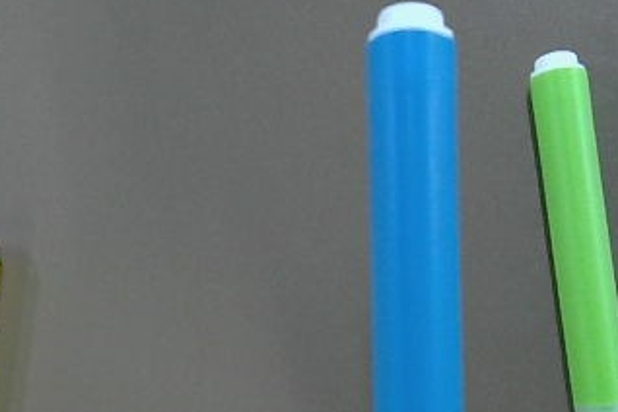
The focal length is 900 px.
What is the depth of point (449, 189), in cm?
14.6
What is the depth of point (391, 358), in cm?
14.5
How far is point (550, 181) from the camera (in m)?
0.249
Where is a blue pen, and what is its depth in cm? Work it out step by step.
Location: (418, 346)
Endpoints: (373, 354), (460, 353)
Size in pixels = √((460 − 373)² + (354 − 353)²) = 87 px
True size ≈ 1.4 cm
Distance = focal length × true size ÷ size in pixels = 900 × 1.4 ÷ 87 = 14.5 cm
